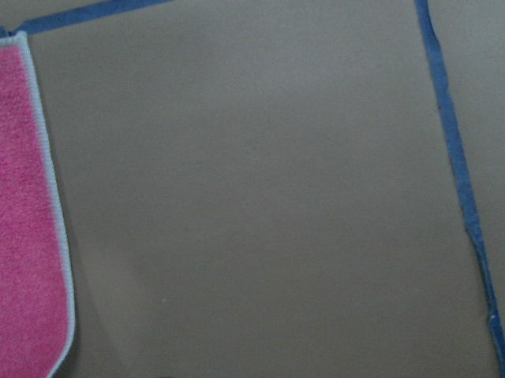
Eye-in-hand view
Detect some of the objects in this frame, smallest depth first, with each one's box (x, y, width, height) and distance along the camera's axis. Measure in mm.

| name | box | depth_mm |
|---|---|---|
| blue tape strip | [414, 0, 91, 378] | 240 |
| pink cloth | [0, 44, 69, 334] | 240 |

